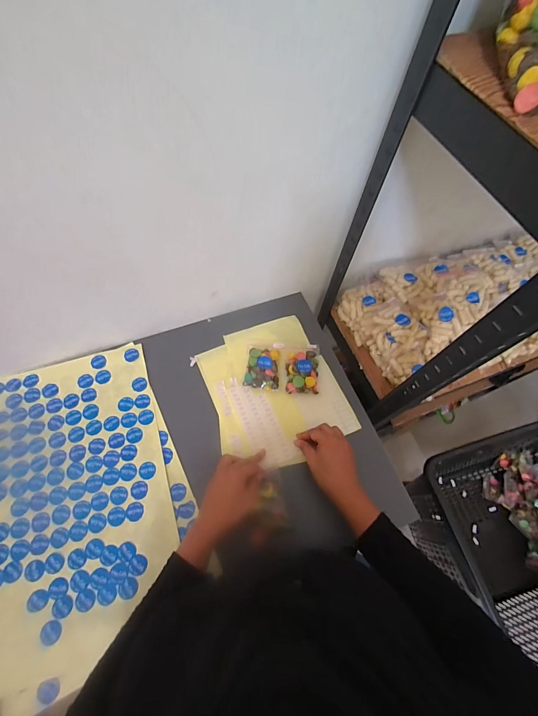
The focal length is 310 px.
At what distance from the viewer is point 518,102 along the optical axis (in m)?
0.279

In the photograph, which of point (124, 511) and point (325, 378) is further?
point (325, 378)

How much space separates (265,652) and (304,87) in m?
0.677

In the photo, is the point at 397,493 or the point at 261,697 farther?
the point at 397,493

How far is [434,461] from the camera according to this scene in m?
0.622

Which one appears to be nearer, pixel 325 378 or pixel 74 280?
pixel 74 280

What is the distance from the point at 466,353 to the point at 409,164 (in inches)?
12.50

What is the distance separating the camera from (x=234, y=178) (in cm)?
41.1

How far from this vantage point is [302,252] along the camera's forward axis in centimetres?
59.9

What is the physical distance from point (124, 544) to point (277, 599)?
0.243 meters

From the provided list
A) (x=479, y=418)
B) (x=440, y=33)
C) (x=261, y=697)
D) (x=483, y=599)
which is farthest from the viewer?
(x=479, y=418)

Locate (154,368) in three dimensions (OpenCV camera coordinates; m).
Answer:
(-0.224, 0.022, 0.598)

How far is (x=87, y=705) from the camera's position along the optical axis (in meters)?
0.317

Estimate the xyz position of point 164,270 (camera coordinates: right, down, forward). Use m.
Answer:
(-0.171, -0.142, 0.505)

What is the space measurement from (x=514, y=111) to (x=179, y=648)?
66.4 centimetres

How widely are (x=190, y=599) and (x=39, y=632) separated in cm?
22.0

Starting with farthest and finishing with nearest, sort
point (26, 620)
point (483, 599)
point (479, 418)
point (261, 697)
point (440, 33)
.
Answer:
1. point (479, 418)
2. point (483, 599)
3. point (26, 620)
4. point (261, 697)
5. point (440, 33)

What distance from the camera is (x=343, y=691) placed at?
352mm

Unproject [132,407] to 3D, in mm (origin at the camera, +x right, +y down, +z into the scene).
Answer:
(-252, 91, 559)

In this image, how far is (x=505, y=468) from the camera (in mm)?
884

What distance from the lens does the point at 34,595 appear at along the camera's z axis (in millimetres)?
424

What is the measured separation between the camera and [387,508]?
0.521 meters

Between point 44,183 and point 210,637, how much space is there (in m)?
0.577
